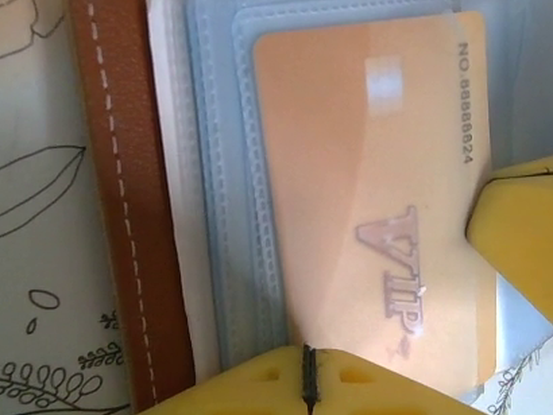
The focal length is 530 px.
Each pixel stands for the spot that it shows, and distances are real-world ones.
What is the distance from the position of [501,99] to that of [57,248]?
0.322ft

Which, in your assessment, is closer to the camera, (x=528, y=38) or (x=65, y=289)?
(x=65, y=289)

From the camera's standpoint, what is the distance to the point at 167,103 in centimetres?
7.7

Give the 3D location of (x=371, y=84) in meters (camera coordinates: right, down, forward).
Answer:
(0.017, -0.022, 0.091)

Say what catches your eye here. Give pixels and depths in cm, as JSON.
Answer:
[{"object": "pale orange credit card", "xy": [362, 198], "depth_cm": 9.5}]

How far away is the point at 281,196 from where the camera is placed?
0.086m

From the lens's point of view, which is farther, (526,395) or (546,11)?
(526,395)

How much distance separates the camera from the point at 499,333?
0.128 meters

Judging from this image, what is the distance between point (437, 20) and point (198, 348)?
2.89 inches

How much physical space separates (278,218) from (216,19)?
0.033 meters

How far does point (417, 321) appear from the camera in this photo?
10.8 centimetres

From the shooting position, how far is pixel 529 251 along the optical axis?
0.102 meters

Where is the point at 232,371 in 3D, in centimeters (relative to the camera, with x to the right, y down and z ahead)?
(-0.7, 2.5, 8.3)

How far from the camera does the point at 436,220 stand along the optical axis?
0.350 ft

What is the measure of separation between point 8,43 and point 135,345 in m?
0.047

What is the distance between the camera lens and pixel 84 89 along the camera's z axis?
73 mm

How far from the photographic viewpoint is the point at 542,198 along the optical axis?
0.099 m

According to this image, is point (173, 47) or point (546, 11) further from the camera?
point (546, 11)
